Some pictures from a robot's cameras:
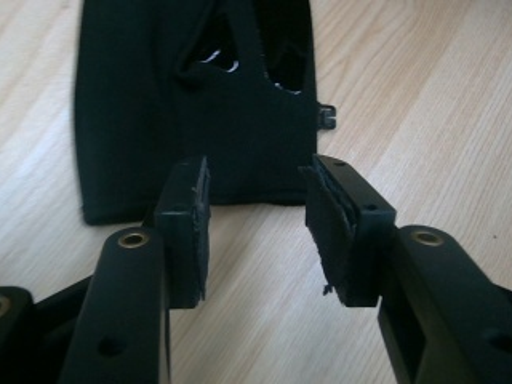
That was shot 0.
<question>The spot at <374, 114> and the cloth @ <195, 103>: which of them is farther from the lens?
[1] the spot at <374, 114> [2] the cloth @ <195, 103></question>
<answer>[1] the spot at <374, 114></answer>
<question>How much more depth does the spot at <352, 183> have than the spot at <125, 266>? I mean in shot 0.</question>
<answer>2.6 centimetres</answer>
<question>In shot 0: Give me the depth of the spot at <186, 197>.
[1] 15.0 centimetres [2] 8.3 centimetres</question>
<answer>[2] 8.3 centimetres</answer>
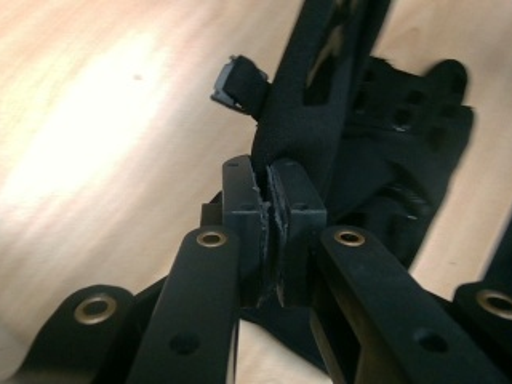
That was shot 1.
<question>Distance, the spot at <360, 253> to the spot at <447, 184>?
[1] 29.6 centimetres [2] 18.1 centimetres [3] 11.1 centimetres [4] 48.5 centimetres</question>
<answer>[2] 18.1 centimetres</answer>
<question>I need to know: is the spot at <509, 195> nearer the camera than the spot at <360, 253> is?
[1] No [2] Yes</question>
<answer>[1] No</answer>
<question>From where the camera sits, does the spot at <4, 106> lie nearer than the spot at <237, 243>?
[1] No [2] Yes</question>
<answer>[1] No</answer>
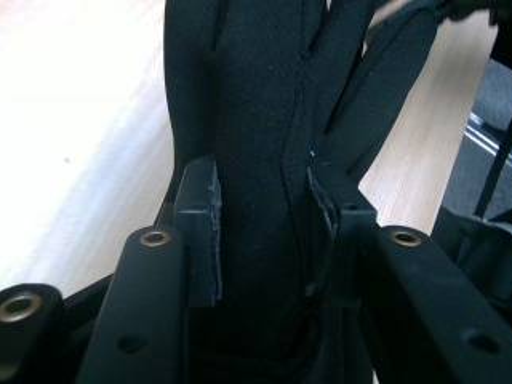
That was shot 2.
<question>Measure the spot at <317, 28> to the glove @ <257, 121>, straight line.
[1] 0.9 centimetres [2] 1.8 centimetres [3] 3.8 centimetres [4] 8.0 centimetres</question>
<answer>[3] 3.8 centimetres</answer>
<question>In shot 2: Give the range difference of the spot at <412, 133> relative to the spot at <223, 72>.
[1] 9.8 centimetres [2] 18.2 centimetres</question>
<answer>[2] 18.2 centimetres</answer>
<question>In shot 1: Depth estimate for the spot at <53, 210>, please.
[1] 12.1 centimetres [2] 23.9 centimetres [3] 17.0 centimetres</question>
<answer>[3] 17.0 centimetres</answer>
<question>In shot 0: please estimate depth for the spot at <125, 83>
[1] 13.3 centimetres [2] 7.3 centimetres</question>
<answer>[1] 13.3 centimetres</answer>
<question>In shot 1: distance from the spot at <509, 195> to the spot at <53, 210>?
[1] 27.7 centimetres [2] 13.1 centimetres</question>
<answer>[1] 27.7 centimetres</answer>
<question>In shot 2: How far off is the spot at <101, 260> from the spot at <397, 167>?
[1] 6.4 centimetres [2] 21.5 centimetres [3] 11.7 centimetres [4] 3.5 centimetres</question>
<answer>[2] 21.5 centimetres</answer>
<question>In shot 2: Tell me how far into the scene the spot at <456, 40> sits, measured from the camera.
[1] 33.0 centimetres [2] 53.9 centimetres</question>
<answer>[1] 33.0 centimetres</answer>
